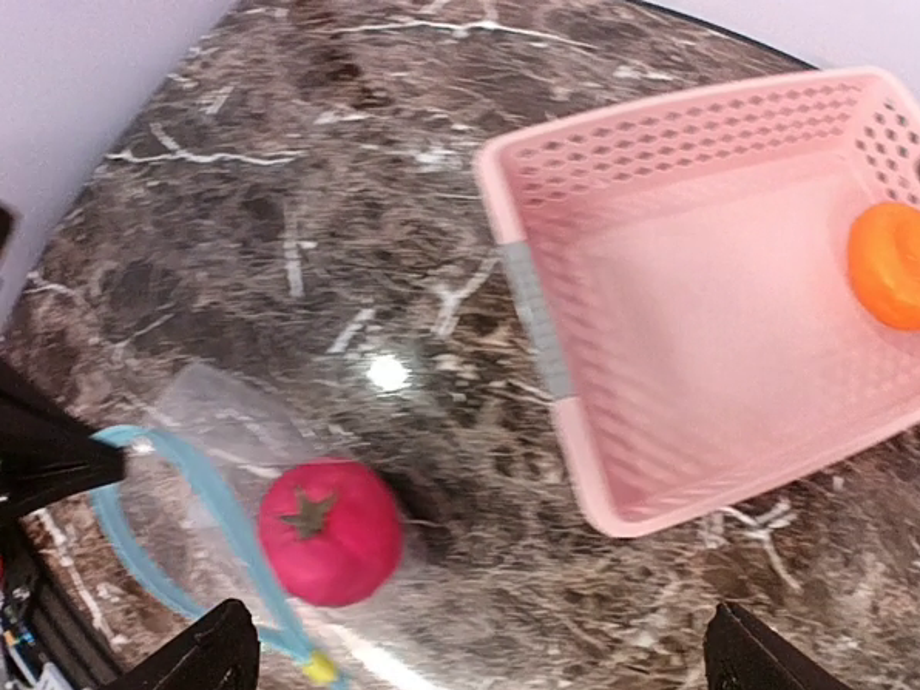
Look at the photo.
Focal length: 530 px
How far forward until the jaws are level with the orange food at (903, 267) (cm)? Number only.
17.6

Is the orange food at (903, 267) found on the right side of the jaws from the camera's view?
Yep

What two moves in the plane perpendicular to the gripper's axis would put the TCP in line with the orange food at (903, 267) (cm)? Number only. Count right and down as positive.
24.4, -4.0

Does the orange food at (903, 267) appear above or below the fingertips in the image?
Above

